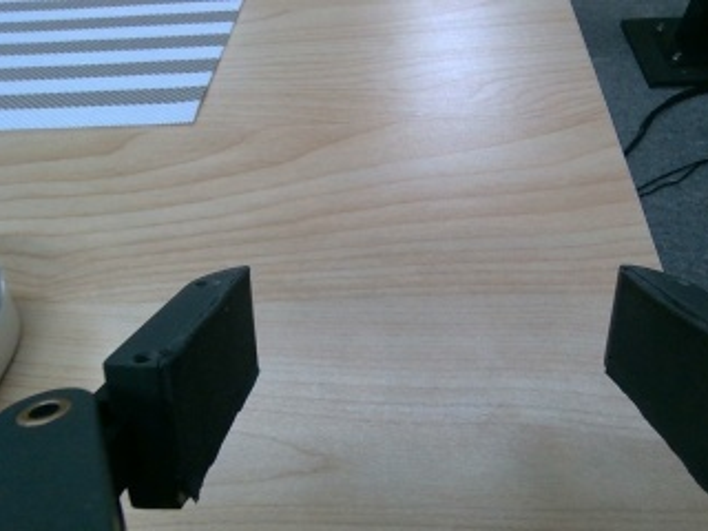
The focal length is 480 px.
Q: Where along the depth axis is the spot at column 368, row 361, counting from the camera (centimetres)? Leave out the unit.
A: 14.1
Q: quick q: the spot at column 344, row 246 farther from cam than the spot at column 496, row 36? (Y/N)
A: N.
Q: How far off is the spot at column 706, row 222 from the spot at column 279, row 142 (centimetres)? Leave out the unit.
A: 103.7
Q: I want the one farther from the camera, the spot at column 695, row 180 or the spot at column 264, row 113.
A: spot at column 695, row 180
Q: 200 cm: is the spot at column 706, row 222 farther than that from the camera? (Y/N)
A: N.
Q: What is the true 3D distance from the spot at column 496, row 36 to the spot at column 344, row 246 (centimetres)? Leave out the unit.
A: 13.8
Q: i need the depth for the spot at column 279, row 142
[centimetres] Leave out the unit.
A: 20.0
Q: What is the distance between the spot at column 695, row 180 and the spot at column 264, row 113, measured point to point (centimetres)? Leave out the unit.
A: 109.7
